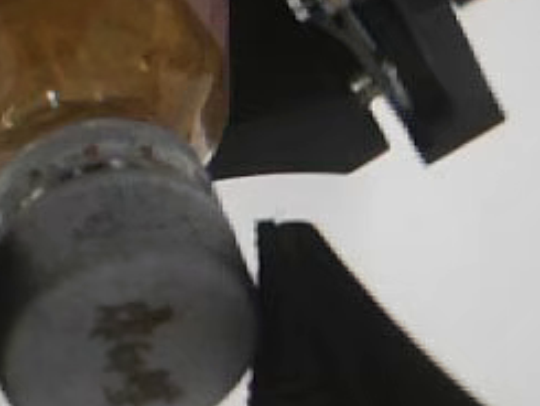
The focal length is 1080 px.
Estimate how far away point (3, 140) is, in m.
0.131
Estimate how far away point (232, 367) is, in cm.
11.3
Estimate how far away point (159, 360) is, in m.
0.111
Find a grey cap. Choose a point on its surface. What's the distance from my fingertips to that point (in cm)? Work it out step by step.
Where the fingertips would meet: pixel (129, 311), depth ≈ 12.1 cm
Grey cap: pixel (126, 307), depth ≈ 10.8 cm
Forward = object depth - fingertip depth = 10.8 - 12.1 = -1.3 cm
Right of the fingertips ≈ 0.0 cm
Down from the fingertips ≈ -0.3 cm
Distance = sqrt(forward^2 + right^2 + down^2) = sqrt((-1.3)^2 + 0.0^2 + (-0.3)^2) = 1.3 cm
